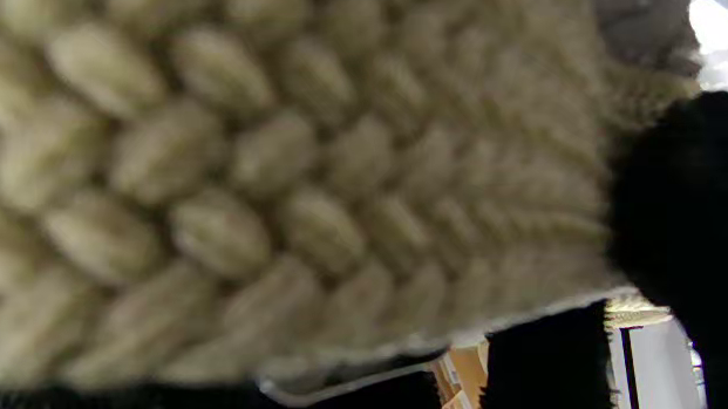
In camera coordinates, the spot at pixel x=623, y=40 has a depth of 93mm.
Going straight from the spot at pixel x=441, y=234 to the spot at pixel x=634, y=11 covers 47mm.
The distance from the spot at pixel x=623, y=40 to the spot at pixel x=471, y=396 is 1070mm.
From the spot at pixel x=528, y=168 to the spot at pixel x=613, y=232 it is 23mm.
